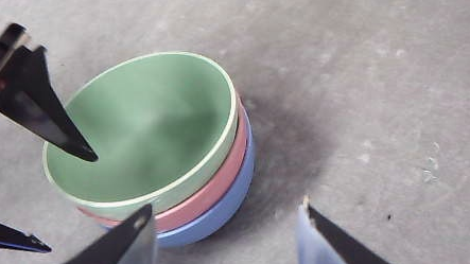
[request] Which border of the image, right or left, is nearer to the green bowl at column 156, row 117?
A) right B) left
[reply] B)
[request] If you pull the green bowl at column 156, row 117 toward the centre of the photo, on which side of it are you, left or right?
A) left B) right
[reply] B)
